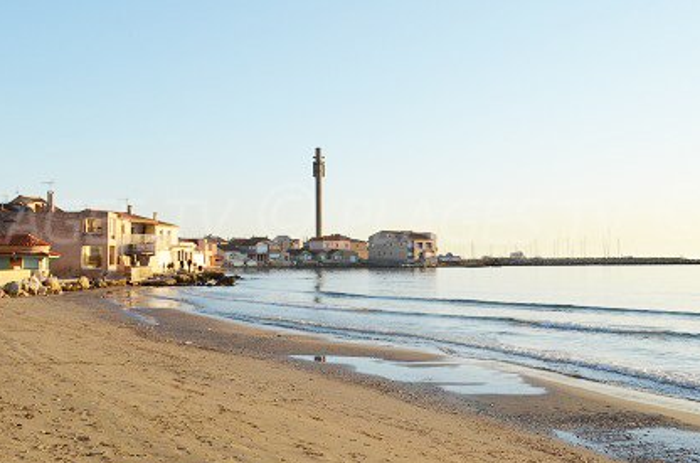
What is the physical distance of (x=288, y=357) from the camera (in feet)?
73.4

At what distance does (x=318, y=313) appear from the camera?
145 ft

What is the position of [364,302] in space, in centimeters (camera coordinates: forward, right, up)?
(5747, 111, -557)

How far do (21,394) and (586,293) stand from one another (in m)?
66.3

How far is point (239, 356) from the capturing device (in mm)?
21816

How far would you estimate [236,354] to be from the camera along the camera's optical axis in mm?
22280

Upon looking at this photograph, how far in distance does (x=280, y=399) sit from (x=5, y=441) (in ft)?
20.5

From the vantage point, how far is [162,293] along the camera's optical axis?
2457 inches

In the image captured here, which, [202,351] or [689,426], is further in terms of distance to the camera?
[202,351]

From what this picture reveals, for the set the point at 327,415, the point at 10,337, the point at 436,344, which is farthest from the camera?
the point at 436,344

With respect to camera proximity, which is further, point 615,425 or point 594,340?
point 594,340

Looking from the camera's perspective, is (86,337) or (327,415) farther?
(86,337)

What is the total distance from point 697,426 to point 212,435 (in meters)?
9.16

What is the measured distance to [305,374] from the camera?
18440 millimetres

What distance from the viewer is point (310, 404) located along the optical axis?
44.5 feet

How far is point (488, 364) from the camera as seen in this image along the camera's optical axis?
2226 centimetres

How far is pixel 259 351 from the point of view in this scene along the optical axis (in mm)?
23711

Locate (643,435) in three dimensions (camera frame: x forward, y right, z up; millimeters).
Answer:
(12702, 5075, -3527)

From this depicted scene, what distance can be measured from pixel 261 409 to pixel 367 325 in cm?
2457

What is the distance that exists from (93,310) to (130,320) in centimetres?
598

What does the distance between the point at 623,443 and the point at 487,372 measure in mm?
8293

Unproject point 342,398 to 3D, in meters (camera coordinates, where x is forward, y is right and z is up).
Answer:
(14.99, -0.16, -3.43)

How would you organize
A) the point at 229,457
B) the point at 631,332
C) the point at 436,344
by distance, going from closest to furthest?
the point at 229,457, the point at 436,344, the point at 631,332
